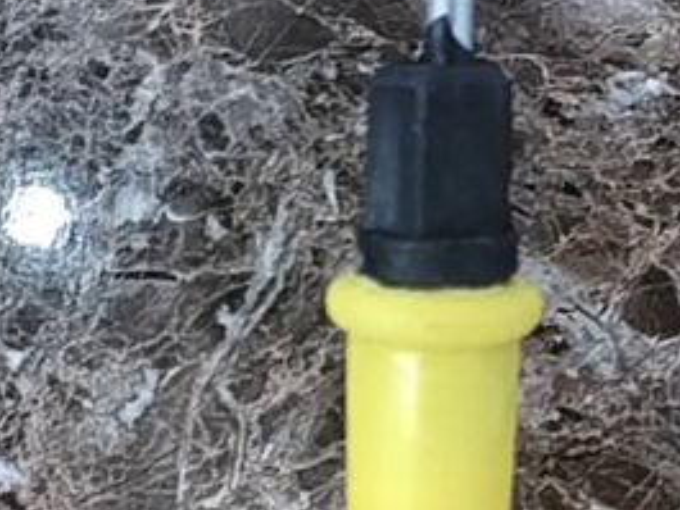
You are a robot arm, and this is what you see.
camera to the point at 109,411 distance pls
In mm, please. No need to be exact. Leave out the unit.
219
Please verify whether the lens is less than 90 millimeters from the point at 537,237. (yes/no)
no
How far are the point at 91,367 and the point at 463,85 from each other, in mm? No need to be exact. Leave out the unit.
172
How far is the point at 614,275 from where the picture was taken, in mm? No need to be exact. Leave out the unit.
206
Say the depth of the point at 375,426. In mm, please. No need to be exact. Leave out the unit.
76
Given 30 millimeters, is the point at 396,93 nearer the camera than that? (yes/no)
no
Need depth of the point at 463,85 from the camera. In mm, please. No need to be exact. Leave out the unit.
72
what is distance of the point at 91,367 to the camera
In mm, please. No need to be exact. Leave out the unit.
221
